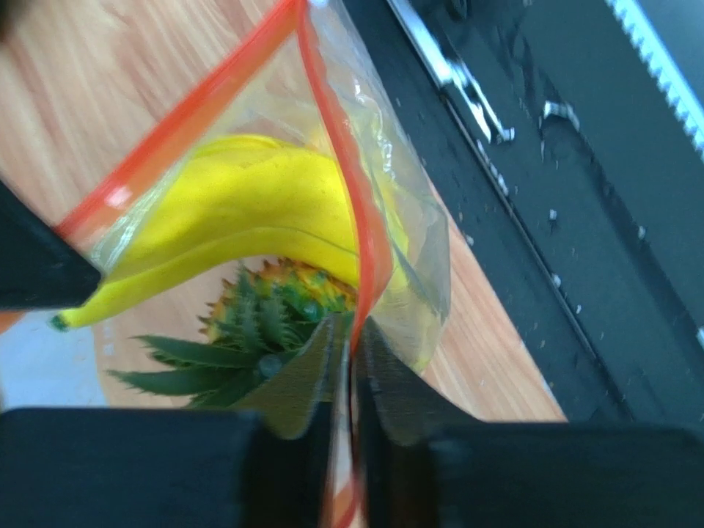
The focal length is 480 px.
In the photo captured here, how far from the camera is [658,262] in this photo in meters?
0.312

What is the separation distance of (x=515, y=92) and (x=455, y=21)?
6.6cm

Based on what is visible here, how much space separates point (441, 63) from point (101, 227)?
0.278 m

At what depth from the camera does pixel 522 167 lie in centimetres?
33.0

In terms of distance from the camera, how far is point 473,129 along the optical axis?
13.29 inches

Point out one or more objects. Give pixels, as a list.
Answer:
- pineapple [255,319]
- orange-red zipper [360,209]

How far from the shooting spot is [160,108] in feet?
1.271

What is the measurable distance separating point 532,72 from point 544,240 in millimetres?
114

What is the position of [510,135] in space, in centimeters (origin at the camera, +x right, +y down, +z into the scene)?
(11.0, -8.9, 33.0)

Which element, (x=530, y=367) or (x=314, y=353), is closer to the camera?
(x=314, y=353)

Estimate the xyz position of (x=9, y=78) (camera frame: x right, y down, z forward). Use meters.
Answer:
(-0.301, -0.164, 0.416)

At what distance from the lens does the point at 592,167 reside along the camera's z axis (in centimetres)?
31.8

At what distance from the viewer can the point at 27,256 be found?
120mm

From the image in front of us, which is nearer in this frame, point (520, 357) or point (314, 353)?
point (314, 353)

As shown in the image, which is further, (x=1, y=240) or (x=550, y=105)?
(x=550, y=105)

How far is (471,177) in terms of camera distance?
1.146ft

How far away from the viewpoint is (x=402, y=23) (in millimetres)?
347

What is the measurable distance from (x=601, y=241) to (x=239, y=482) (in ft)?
1.108
